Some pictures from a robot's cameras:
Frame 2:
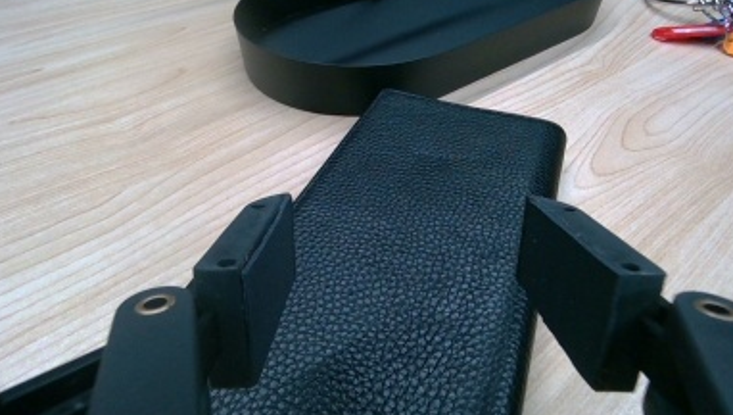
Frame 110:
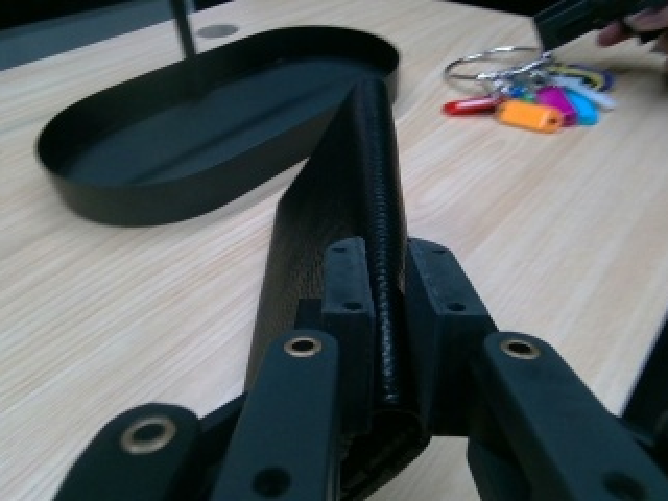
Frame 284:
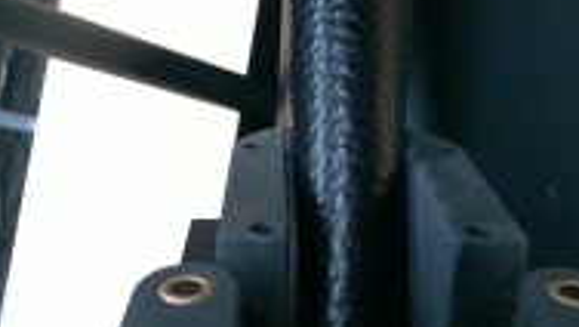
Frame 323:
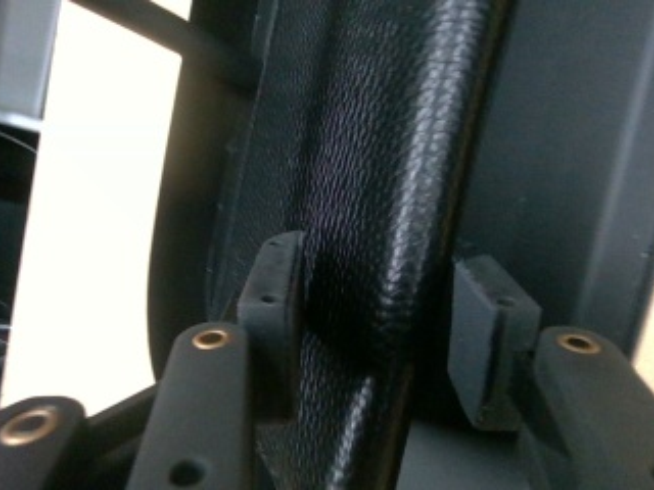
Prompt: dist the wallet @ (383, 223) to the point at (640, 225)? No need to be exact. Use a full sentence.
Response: In the real scene, the wallet @ (383, 223) and the point at (640, 225) are separated by 6 cm, point to point.

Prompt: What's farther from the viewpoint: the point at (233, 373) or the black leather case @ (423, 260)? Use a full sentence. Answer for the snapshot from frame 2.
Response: Measured from the camera, the farther of the point at (233, 373) and the black leather case @ (423, 260) is the black leather case @ (423, 260).

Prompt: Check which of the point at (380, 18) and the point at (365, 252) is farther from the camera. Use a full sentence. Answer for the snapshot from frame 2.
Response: Seen from the camera, of the point at (380, 18) and the point at (365, 252) the further one is the point at (380, 18).

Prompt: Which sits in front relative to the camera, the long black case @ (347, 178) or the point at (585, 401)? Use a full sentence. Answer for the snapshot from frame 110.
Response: Of the long black case @ (347, 178) and the point at (585, 401), nearest the camera position is the point at (585, 401).

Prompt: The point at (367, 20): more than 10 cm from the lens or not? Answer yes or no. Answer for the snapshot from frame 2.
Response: yes

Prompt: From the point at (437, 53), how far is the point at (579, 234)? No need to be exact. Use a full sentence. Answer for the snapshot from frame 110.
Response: The point at (437, 53) and the point at (579, 234) are 28 cm apart.

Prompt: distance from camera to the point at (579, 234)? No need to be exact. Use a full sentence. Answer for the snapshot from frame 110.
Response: The point at (579, 234) lies at roughly 25 cm from the camera.

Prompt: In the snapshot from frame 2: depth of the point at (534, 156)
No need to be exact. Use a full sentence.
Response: The point at (534, 156) has a depth from the camera of 18 cm.

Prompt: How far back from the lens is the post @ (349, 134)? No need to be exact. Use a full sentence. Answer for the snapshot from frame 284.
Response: The post @ (349, 134) lies at roughly 10 cm from the camera.

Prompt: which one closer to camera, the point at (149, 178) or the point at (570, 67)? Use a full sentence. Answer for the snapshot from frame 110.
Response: Of the two, the point at (149, 178) and the point at (570, 67), the one nearest the camera is the point at (149, 178).

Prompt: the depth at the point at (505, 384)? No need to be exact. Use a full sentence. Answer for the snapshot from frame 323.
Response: The point at (505, 384) appears at a camera distance of 7 cm.

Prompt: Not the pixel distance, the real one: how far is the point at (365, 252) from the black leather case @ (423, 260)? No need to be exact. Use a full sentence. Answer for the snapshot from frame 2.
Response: The 3D distance between the point at (365, 252) and the black leather case @ (423, 260) comes to 2 cm.

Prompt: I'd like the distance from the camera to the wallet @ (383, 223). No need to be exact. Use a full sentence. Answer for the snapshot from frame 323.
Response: From where the picture was taken, the wallet @ (383, 223) is about 9 cm away.

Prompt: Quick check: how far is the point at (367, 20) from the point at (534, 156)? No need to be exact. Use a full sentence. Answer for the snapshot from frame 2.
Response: distance from the point at (367, 20) to the point at (534, 156) is roughly 20 cm

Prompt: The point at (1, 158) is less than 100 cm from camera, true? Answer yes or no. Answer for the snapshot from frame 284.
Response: no

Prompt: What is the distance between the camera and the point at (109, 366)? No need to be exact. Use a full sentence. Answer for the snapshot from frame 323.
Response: The point at (109, 366) has a depth from the camera of 25 cm.

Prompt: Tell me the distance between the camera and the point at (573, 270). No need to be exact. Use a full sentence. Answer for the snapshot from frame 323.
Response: The point at (573, 270) is at a depth of 11 cm.

